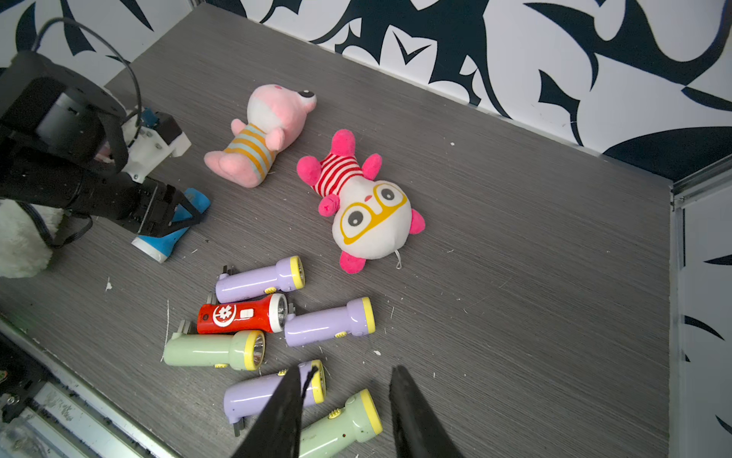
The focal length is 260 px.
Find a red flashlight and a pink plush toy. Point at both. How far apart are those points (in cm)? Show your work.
Red flashlight: at (263, 313), depth ≈ 33.6 cm
Pink plush toy: at (278, 107), depth ≈ 40.8 cm
Gap in the image plane ≈ 28.5 cm
Depth gap = 40.8 − 33.6 = 7.2 cm
Total distance = √(gap in the image plane² + depth gap²) = √(28.5² + 7.2²) = 29.4 cm
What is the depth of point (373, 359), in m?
0.355
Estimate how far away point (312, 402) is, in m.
0.304
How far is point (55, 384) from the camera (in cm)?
34.8
